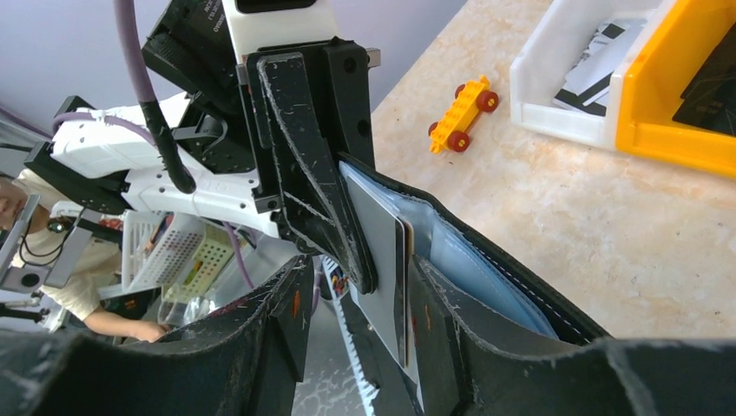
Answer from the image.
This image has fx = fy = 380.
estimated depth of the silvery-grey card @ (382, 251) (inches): 6.5
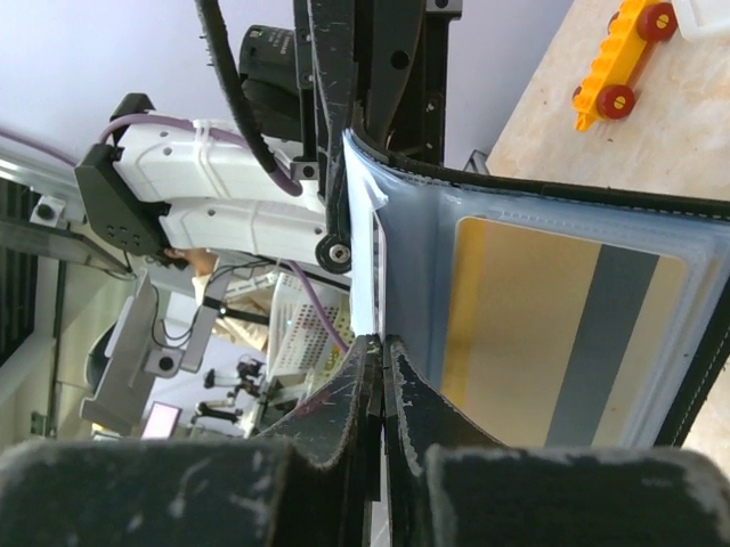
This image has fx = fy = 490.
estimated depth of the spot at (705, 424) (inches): 9.4
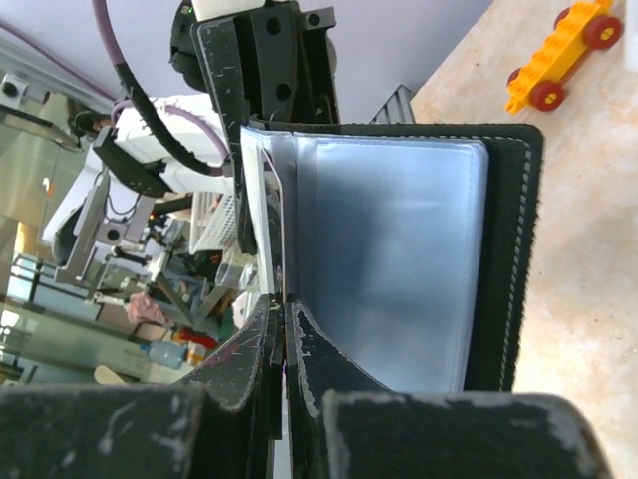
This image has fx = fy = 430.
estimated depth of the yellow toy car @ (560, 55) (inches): 16.1
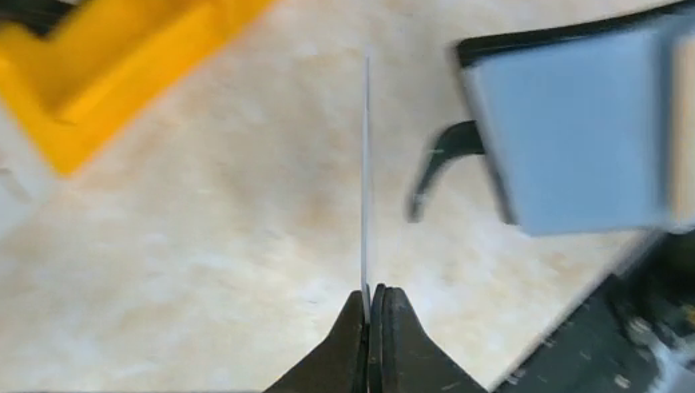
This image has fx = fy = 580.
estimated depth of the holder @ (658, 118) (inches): 8.0
